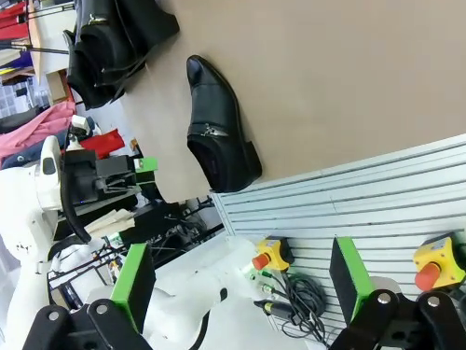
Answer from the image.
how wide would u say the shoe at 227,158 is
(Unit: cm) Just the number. 9.9
